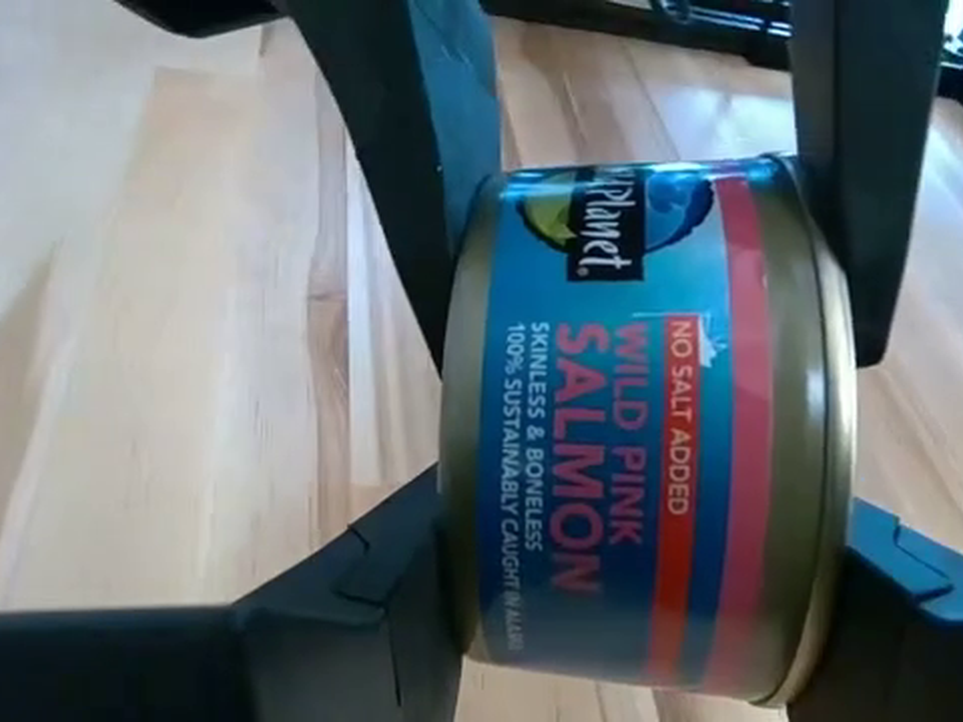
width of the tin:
44mm
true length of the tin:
65mm
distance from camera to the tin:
71mm
